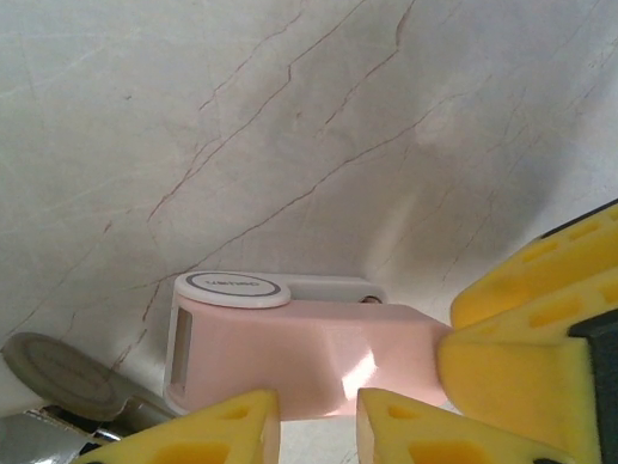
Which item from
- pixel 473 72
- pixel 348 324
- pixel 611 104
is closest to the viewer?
pixel 348 324

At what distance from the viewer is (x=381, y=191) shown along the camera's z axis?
0.14m

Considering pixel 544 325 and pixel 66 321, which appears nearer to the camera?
pixel 544 325

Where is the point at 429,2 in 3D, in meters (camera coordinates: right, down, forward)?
(0.035, -0.066, 0.134)

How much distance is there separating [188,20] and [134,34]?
12 mm

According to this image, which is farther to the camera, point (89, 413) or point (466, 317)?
point (466, 317)

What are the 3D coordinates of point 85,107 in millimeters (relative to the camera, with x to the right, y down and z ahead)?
(-47, -26, 100)

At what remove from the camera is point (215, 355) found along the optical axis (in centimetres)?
9.1

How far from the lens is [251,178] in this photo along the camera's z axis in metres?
0.12

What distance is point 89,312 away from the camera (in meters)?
0.11

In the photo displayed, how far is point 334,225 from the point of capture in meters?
0.13

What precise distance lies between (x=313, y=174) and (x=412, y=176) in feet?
0.11

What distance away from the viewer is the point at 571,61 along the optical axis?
165mm

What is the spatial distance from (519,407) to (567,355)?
1.7 centimetres

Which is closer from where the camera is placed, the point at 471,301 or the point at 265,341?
the point at 265,341

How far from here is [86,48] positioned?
98 millimetres

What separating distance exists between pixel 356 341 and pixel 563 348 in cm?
3.9

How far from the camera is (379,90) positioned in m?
0.13

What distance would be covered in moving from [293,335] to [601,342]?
5.3 centimetres

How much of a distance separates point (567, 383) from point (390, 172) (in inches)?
3.05

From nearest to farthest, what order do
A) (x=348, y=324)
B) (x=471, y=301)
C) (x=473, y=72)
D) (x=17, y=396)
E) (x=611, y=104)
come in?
(x=17, y=396), (x=348, y=324), (x=471, y=301), (x=473, y=72), (x=611, y=104)

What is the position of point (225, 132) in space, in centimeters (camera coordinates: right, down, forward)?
(-2.0, -2.4, 11.4)

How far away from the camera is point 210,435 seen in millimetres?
70
